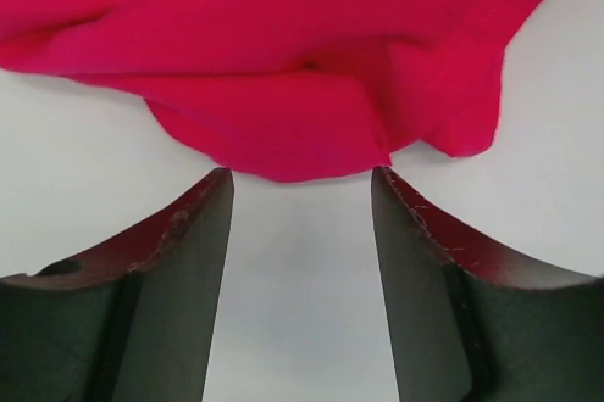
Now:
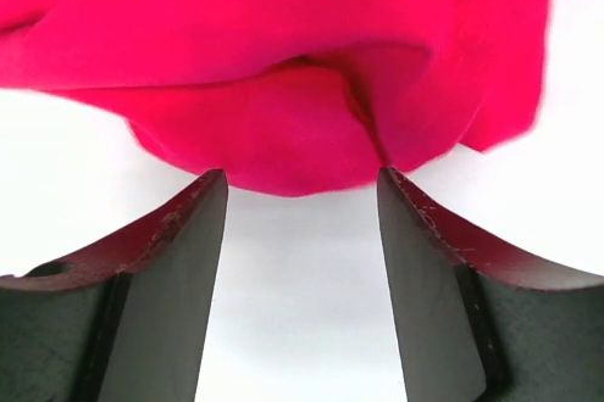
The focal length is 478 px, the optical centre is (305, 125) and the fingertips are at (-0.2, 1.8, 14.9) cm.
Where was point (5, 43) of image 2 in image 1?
[65, 36]
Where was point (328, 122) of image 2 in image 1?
[335, 112]
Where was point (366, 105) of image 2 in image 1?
[368, 100]
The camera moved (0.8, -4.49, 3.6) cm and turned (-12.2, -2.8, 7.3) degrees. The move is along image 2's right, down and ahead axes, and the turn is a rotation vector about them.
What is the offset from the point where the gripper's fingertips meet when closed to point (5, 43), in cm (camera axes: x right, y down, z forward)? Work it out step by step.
In image 1: (65, 36)
Lens distortion: small
Without the rotation = (65, 36) rotated by (12.2, 2.8, -7.3) degrees = (65, -40)
Parallax in y = -40 − 43 = -83 px
Pixels from centre = -40 − 125 = -165 px
Depth = (focal length × move down − pixels from centre × move ahead) / parallax = (478 × (-4.49) − (-165) × 3.6) / (-83) = (-2146.22 − (-594)) / (-83) = -1552.22 / (-83) = 18.7 cm
Right of the camera = (x − centre x) × depth / focal length = (5 − 305) × 18.7 / 478 = -11.7 cm
Down from the camera = (y − centre y) × depth / focal length = (43 − 125) × 18.7 / 478 = -3.2 cm
From the fingertips = (right, down, depth) − fingertips = (-11.7, -3.2, 18.7) − (-0.2, 1.8, 14.9) = (-11.5, -5.0, 3.8) cm
Would the fingertips close on that exact spot? no
